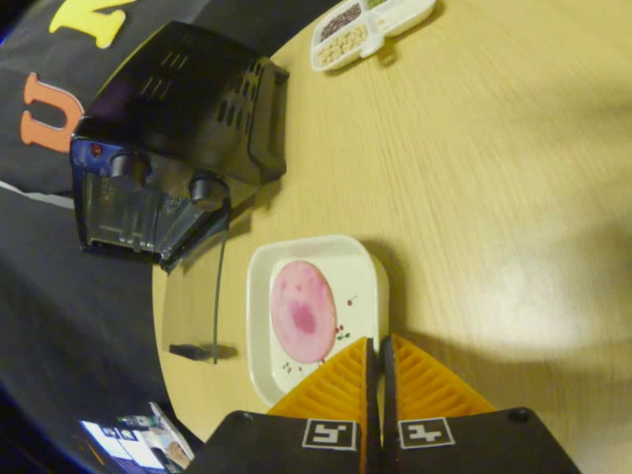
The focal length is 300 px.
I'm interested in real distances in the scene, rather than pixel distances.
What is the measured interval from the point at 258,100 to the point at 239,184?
12.2 cm

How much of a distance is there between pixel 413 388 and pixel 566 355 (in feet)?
0.238

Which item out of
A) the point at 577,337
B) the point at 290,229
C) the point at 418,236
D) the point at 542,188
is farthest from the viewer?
the point at 290,229

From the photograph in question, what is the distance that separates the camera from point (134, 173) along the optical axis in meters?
0.194

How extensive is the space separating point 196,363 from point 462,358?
415 millimetres

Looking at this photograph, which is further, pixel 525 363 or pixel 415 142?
pixel 415 142

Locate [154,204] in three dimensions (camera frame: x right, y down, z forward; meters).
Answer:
(-0.304, -0.064, 0.481)

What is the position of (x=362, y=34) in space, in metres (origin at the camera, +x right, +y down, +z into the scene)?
(0.032, -0.222, 0.216)

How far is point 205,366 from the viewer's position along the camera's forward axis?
1.202 ft

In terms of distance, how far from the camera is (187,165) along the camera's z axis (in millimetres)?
217

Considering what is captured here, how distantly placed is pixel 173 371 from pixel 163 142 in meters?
0.569

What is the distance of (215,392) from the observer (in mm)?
339

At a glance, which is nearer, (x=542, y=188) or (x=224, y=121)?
(x=542, y=188)

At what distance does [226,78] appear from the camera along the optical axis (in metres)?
0.264

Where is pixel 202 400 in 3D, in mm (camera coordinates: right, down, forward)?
(-203, 299, 382)

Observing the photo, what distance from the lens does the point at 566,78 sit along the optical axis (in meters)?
0.092

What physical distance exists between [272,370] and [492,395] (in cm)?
17.0

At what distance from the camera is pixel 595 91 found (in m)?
0.079

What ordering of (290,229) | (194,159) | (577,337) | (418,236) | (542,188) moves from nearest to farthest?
(577,337), (542,188), (418,236), (194,159), (290,229)

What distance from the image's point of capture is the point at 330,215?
21.6 centimetres

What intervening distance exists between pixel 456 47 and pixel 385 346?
227 millimetres

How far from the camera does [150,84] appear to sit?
19.8 centimetres

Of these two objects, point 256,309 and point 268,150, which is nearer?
point 256,309
